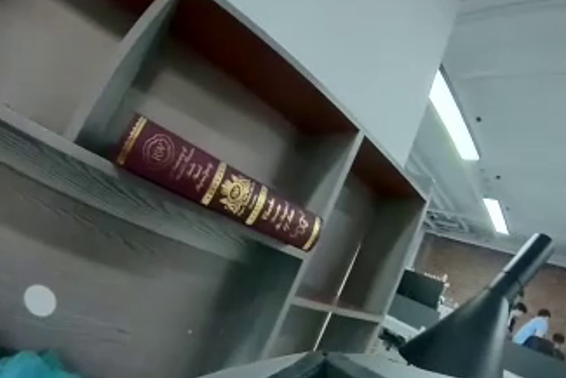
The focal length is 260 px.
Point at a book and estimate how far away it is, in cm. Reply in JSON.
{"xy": [150, 148], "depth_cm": 18.0}
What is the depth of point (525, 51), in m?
1.34
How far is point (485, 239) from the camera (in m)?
4.02
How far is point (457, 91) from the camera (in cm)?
203.4
